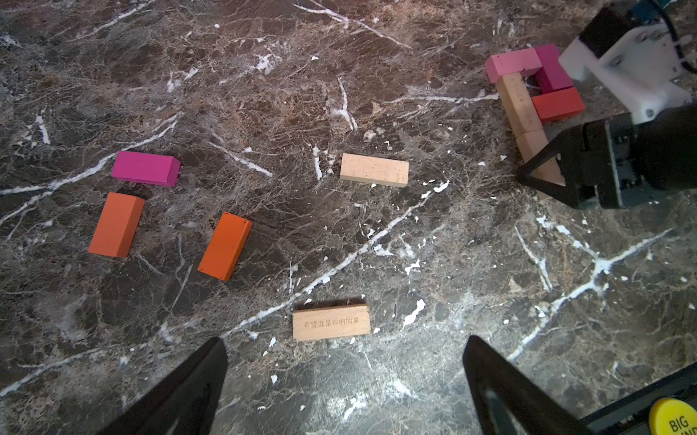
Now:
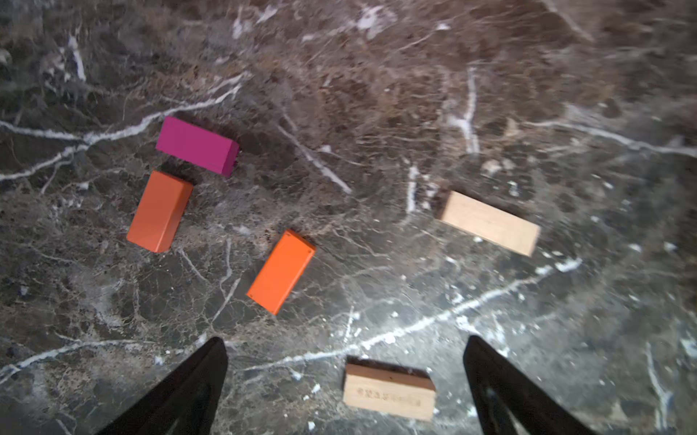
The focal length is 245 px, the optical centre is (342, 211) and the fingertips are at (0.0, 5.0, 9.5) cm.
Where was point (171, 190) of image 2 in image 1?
[125, 203]
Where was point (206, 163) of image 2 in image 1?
[153, 178]
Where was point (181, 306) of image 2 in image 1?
[142, 303]
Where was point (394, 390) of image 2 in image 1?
[334, 314]
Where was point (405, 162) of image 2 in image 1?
[308, 145]
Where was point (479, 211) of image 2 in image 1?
[364, 161]
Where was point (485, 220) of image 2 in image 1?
[370, 167]
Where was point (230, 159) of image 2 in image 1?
[174, 171]
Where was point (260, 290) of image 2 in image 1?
[207, 263]
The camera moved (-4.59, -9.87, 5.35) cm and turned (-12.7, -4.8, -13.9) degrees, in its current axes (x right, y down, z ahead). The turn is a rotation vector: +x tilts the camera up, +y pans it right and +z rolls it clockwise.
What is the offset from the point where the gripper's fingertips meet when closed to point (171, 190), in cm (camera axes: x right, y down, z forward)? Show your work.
Match in image 1: (125, 203)
Lens distortion: small
Corrected for the turn = (125, 203) rotated by (12.7, 4.8, 13.9) degrees = (163, 101)
Shift in y = 101 - 190 = -89 px
Pixels from centre = 101 - 211 = -110 px
Depth = (focal length · move down - pixels from centre · move ahead) / shift = (245 · (-9.87) - (-110) · 5.35) / (-89) = (-2418.15 - (-588.5)) / (-89) = -1829.65 / (-89) = 20.6 cm
Right of the camera = (x - centre x) · depth / focal length = (171 - 342) · 20.6 / 245 = -14.4 cm
Down from the camera = (y - centre y) · depth / focal length = (190 - 211) · 20.6 / 245 = -1.8 cm
Offset = (right, down, depth) - fingertips = (-14.4, -1.8, 20.6) - (0.0, 5.0, 9.5) = (-14.4, -6.8, 11.1) cm
Between the fingers? no
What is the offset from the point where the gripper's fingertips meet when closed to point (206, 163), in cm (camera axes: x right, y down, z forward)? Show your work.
Match in image 1: (153, 178)
Lens distortion: small
Corrected for the turn = (153, 178) rotated by (12.7, 4.8, 13.9) degrees = (191, 80)
Shift in y = 80 - 163 = -83 px
Pixels from centre = 80 - 211 = -131 px
Depth = (focal length · move down - pixels from centre · move ahead) / shift = (245 · (-9.87) - (-131) · 5.35) / (-83) = (-2418.15 - (-700.85)) / (-83) = -1717.3 / (-83) = 20.7 cm
Right of the camera ≈ -11.5 cm
Down from the camera ≈ -3.8 cm
Offset = (right, down, depth) - fingertips = (-11.5, -3.8, 20.7) - (0.0, 5.0, 9.5) = (-11.5, -8.8, 11.2) cm
Between the fingers? no
